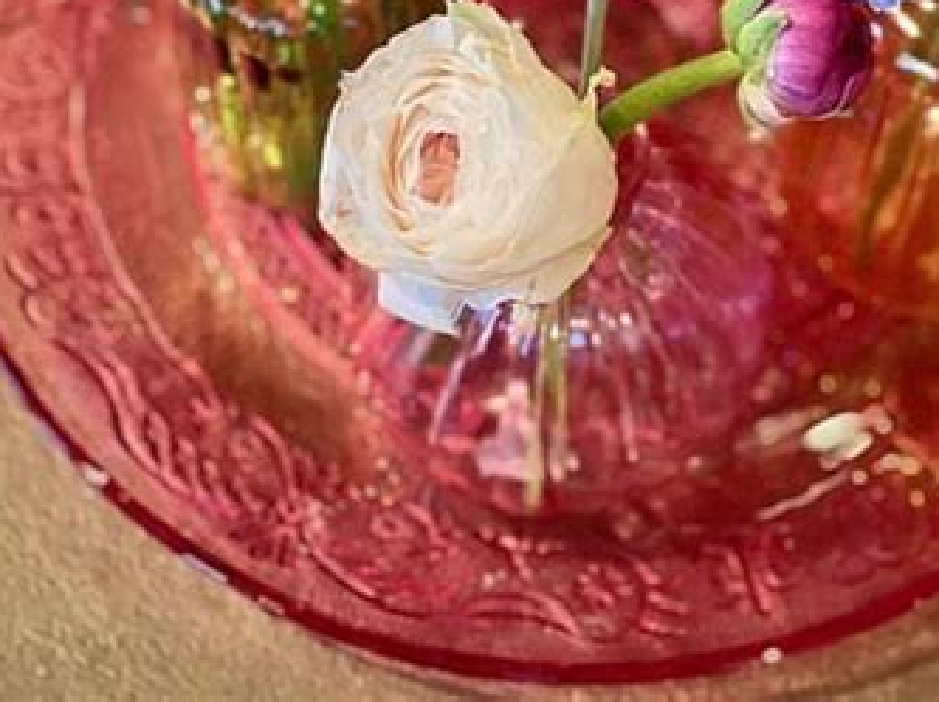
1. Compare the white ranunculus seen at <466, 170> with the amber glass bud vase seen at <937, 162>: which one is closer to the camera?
The white ranunculus
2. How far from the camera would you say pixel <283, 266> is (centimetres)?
94.5 centimetres
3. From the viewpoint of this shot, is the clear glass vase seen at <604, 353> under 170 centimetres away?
Yes
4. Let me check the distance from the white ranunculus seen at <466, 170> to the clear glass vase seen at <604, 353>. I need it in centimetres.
14.0 centimetres
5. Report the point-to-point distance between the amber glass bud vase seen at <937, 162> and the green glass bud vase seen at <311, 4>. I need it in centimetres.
14.6 centimetres
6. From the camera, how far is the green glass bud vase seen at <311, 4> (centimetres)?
90.4 centimetres
